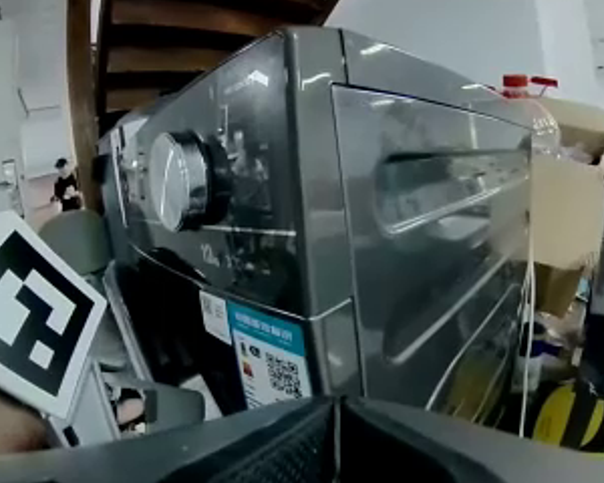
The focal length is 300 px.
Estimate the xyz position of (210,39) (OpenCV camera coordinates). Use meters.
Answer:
(-0.547, -1.156, 1.555)

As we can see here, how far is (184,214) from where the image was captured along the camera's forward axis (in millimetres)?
171

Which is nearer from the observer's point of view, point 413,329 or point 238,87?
point 238,87

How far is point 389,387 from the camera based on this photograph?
17.4 cm

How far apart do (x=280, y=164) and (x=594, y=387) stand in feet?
1.84

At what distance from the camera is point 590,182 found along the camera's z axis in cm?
45.3

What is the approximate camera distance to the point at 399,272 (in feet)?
0.57

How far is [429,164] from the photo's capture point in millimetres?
177

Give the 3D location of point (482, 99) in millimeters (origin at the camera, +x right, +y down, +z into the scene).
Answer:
(155, -127, 224)

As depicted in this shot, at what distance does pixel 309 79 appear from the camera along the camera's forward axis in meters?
0.12

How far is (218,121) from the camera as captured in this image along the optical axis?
159mm

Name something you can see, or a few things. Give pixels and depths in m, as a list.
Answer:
- machine (309, 212): 0.130 m

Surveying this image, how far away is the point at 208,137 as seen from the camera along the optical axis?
0.17 metres

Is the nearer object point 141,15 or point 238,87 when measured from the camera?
point 238,87

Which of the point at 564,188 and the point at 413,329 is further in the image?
the point at 564,188

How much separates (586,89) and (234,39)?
2.18 m

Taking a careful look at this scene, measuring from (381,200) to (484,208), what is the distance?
0.15 meters

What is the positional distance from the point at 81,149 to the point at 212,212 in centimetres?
189.6
